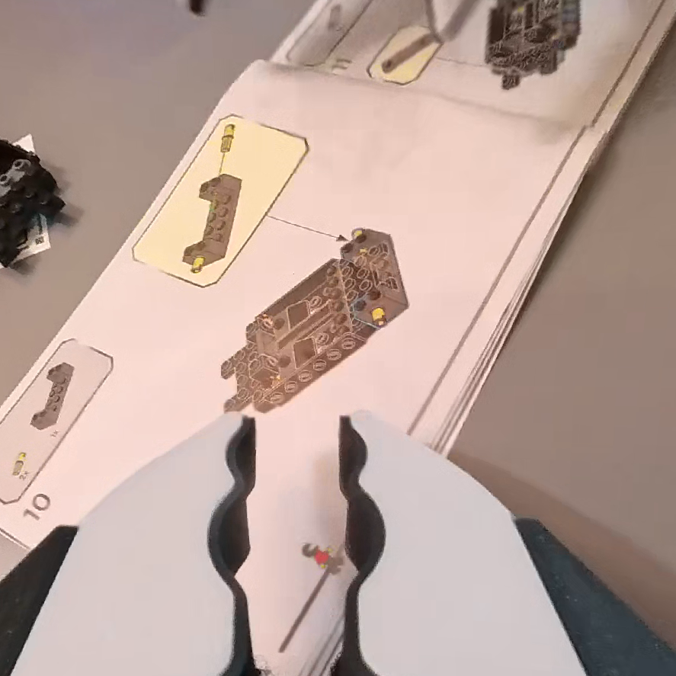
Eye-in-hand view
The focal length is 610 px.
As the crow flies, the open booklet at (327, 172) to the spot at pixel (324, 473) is 0.11 meters.
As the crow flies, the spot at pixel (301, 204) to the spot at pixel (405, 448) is 0.12 meters.
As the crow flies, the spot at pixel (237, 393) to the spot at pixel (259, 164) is 0.09 meters.
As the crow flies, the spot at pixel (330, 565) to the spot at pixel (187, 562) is 0.07 meters.
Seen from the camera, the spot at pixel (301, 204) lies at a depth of 0.21 meters.
